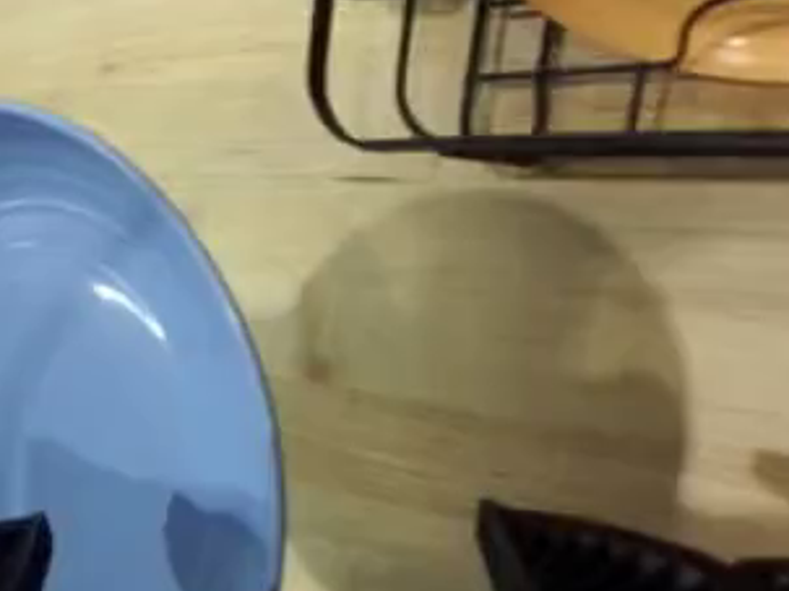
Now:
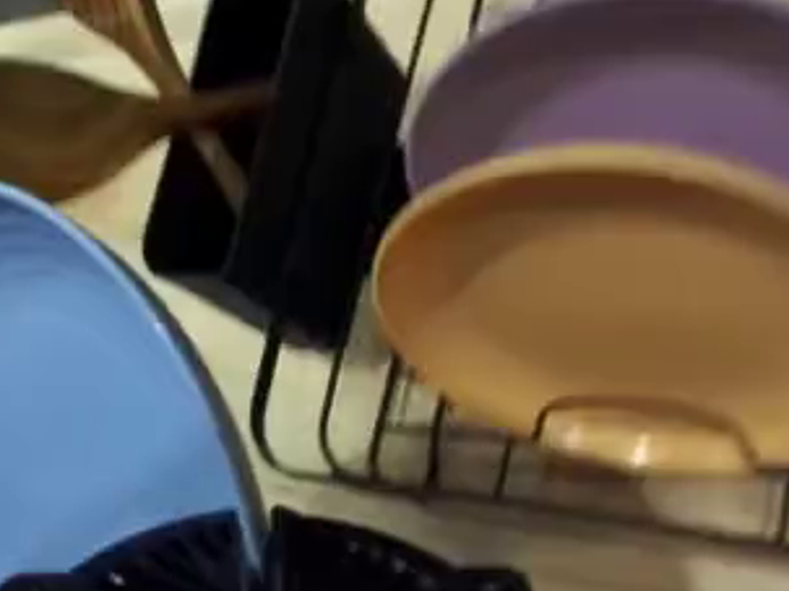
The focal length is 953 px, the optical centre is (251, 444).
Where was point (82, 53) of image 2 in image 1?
out of view
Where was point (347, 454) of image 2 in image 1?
[432, 116]
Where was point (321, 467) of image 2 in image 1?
[403, 143]
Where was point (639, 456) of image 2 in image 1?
out of view
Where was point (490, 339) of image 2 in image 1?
out of view
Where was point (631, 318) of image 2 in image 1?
out of view
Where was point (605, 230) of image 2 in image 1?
out of view
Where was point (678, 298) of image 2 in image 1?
out of view
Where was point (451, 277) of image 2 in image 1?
out of view
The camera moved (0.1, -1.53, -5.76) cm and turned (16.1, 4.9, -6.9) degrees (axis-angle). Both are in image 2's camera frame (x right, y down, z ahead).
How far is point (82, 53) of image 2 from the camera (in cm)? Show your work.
In image 1: out of view, so can't triangulate
Depth by eye ≈ 67.7 cm
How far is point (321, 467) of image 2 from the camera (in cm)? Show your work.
In image 1: (403, 143)
Lens distortion: small
With the camera's turn undone = (403, 143) rotated by (-16.1, -4.9, 6.9) degrees = (333, 436)
Disparity in y = 436 − 467 = -31 px
Pixels from centre = 436 − 444 = -8 px
Depth = (focal length × move down − pixels from centre × move ahead) ÷ disparity = (953 × (-1.53) − (-8) × (-5.76)) ÷ (-31) = (-1458.09 − 46.08) ÷ (-31) = -1504.17 ÷ (-31) = 48.5 cm
